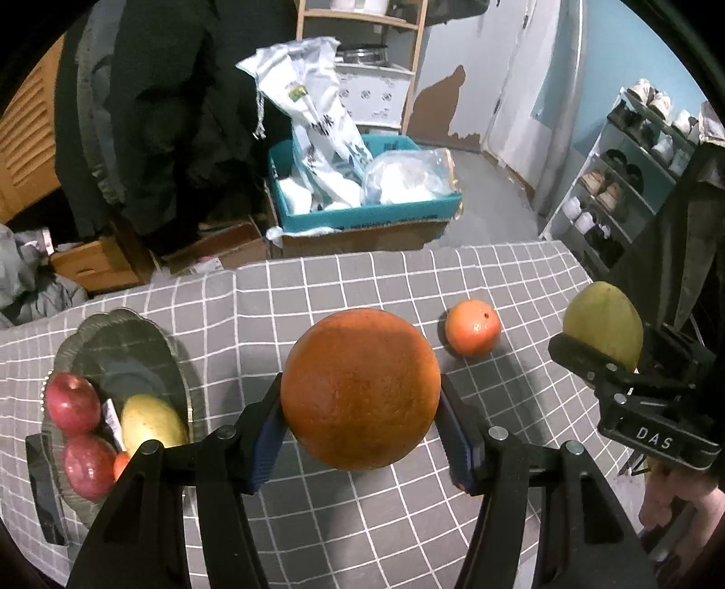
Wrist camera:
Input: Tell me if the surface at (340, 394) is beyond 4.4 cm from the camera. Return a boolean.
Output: True
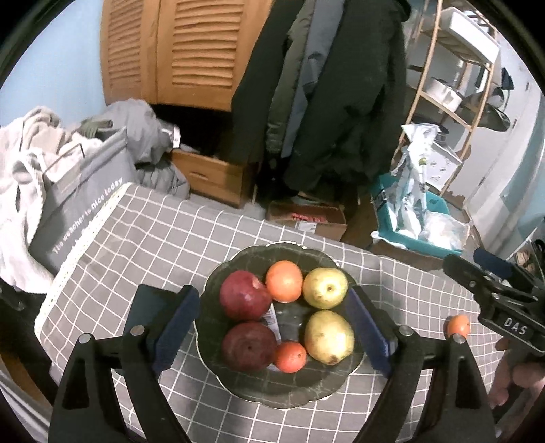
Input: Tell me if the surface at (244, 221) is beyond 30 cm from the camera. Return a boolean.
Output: True
